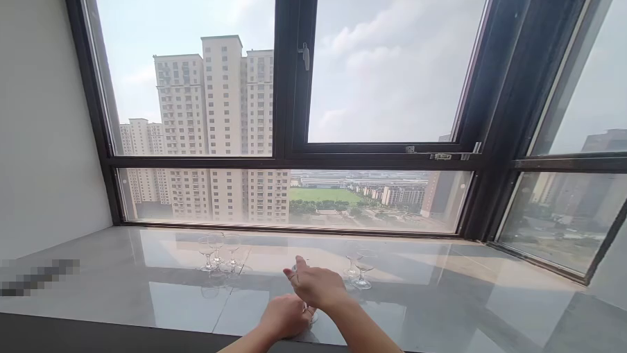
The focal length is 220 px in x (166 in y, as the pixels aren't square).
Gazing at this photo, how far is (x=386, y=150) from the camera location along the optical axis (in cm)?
105.2

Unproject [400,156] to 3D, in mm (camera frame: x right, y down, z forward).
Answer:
(359, -105, 1074)

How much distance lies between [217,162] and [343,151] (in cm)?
61.1

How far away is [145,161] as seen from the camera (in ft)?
3.23

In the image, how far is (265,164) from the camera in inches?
38.08

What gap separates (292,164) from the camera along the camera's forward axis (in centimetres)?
98.4

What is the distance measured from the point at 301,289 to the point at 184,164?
993mm

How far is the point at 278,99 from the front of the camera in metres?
0.95

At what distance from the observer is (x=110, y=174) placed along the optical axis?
905mm

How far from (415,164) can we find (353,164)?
0.26m

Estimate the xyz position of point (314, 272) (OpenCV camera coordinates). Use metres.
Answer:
(0.003, 0.238, 0.380)

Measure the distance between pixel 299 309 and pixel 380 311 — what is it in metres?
1.06

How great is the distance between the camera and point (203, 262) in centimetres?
61.3

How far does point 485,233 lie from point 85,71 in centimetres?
195.7

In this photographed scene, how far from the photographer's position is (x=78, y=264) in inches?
18.90

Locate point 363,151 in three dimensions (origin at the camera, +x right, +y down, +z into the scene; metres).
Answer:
(0.201, -0.133, 1.042)

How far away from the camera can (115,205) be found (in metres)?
0.94

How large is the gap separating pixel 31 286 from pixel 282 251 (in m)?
0.85

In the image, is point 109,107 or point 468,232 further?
point 468,232
